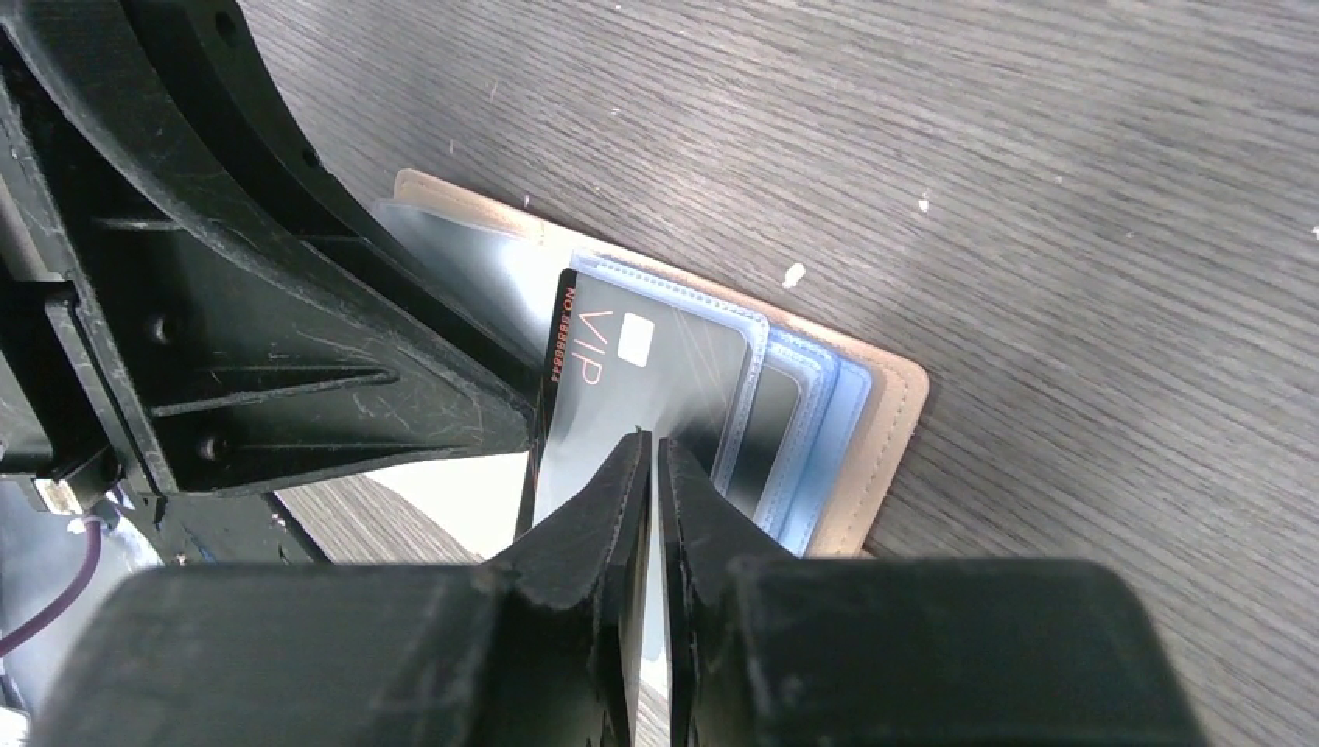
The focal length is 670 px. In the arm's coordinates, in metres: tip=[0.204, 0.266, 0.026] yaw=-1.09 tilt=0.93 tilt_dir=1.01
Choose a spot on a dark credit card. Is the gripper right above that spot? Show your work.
Dark credit card: at (643, 361)
Where the gripper would land: (690, 438)
Error right in the image ~ -0.006 m
Error up in the image ~ 0.019 m
Image right, in the arm's axes = (cos(yaw), sin(yaw)) = (cos(-1.09), sin(-1.09)) = (0.462, -0.887)
Image up, in the arm's axes = (-sin(yaw), cos(yaw)) = (0.887, 0.462)
Move = error right * image right + error up * image up = -0.006 * (0.462, -0.887) + 0.019 * (0.887, 0.462) = (0.014, 0.014) m
Goal = tip + move = (0.204, 0.266) + (0.014, 0.014) = (0.218, 0.280) m
Length of the move = sqrt(0.014**2 + 0.014**2) = 0.01980 m
Lined up (within 0.02 m)? 0.01980 < 0.02, so yes
